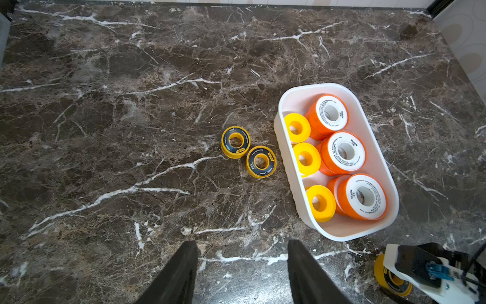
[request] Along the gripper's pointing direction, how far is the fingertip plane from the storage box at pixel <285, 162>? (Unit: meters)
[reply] 0.207
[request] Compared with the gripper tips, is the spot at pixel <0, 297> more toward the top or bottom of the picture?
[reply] bottom
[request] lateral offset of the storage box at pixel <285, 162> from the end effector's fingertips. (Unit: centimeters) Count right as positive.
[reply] 8.1
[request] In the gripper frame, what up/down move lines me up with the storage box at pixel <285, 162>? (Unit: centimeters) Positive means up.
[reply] -7.0
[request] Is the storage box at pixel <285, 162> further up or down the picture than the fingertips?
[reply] up
